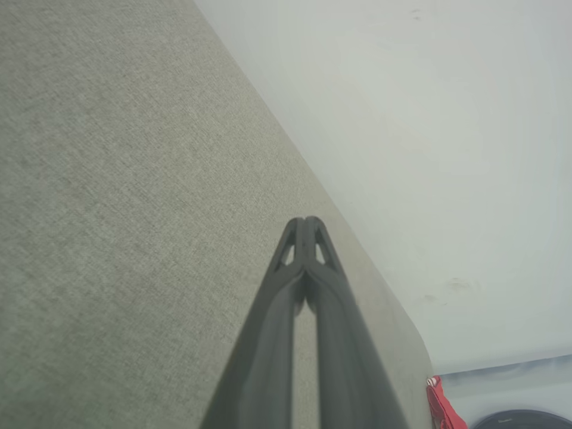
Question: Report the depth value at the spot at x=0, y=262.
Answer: approximately 13.3 cm

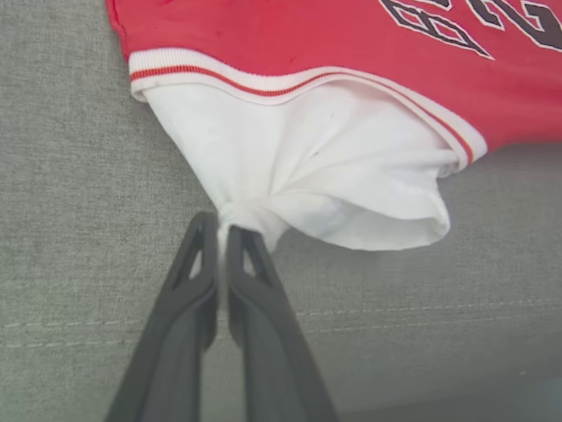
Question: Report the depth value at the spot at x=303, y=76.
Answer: approximately 17.2 cm

